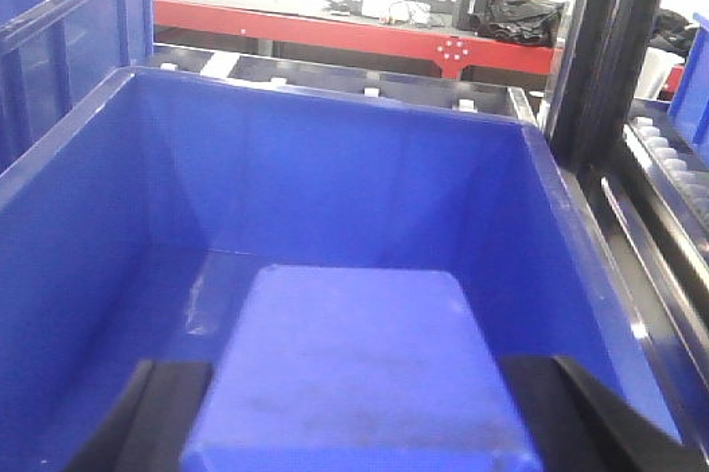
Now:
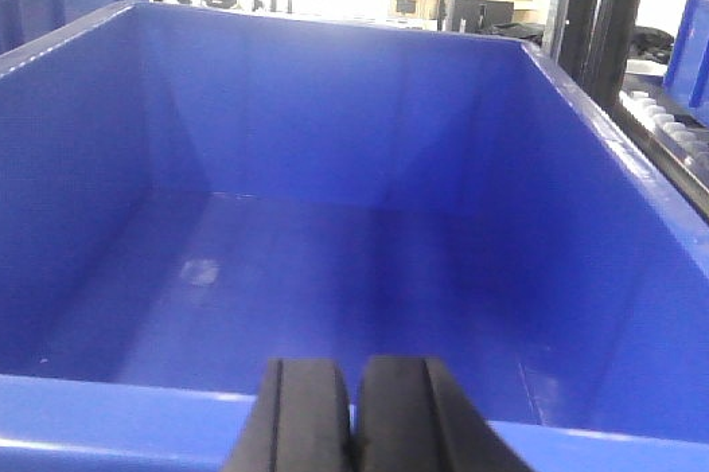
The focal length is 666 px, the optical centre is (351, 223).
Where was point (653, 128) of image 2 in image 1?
[650, 167]
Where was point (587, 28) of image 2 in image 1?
[594, 61]
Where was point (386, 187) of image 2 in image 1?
[382, 250]
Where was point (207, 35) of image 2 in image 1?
[208, 105]
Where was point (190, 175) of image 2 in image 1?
[189, 232]
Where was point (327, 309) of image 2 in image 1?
hidden
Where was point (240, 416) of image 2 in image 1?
out of view
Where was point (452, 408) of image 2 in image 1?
on the gripper
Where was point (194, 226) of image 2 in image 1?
[192, 292]
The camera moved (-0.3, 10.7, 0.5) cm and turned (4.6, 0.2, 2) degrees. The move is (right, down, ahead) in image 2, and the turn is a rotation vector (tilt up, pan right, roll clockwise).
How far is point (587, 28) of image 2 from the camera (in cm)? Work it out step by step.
In image 1: (594, 61)
Lens distortion: small
Without the rotation = (594, 61) rotated by (-4.6, -0.2, -2) degrees = (583, 109)
Shift in y = 109 - 28 = 81 px
Pixels from centre = 109 - 223 = -114 px
Depth = (focal length * move down - pixels from centre * move ahead) / shift = (666 * 10.7 - (-114) * 0.5) / 81 = (7126.2 - (-57)) / 81 = 7183.2 / 81 = 88.7 cm
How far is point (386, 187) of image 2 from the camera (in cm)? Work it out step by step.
In image 1: (382, 250)
Lens distortion: small
Without the rotation = (382, 250) rotated by (-4.6, -0.2, -2) degrees = (382, 303)
Shift in y = 303 - 187 = 116 px
Pixels from centre = 303 - 223 = 80 px
Depth = (focal length * move down - pixels from centre * move ahead) / shift = (666 * 10.7 - 80 * 0.5) / 116 = (7126.2 - 40) / 116 = 7086.2 / 116 = 61.1 cm
